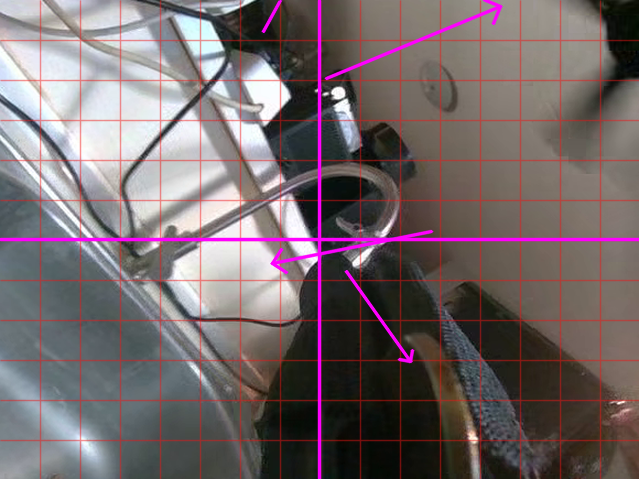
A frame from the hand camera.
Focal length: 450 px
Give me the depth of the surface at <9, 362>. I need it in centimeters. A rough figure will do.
roughly 50 cm
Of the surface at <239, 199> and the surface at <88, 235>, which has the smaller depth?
the surface at <88, 235>
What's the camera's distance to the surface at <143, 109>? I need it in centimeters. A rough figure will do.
roughly 53 cm
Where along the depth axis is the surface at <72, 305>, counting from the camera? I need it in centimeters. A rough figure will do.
roughly 51 cm
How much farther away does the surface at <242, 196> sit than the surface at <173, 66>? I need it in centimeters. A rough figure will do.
roughly 13 cm
